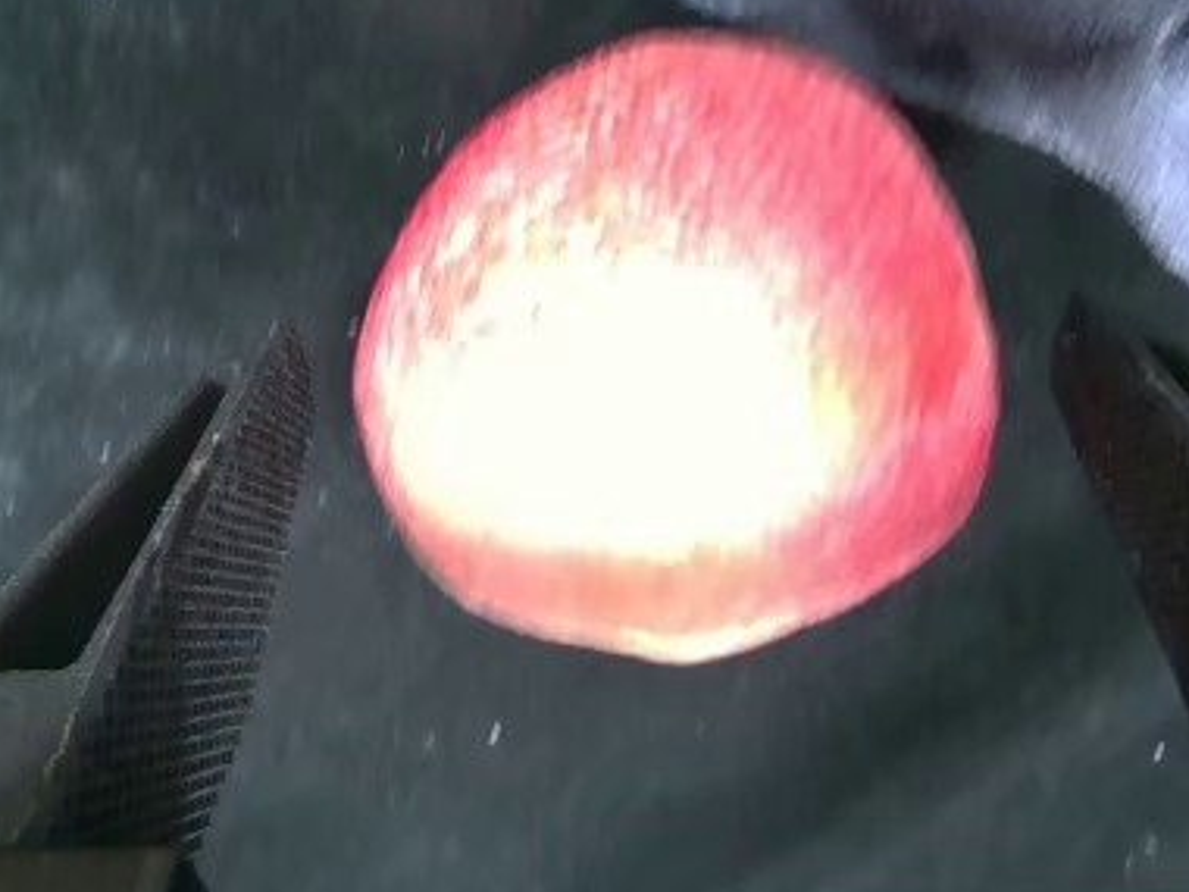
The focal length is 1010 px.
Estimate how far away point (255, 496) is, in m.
0.099
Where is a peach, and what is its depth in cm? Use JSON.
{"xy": [677, 339], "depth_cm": 8.1}
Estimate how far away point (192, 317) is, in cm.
13.0
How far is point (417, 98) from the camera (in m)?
0.127
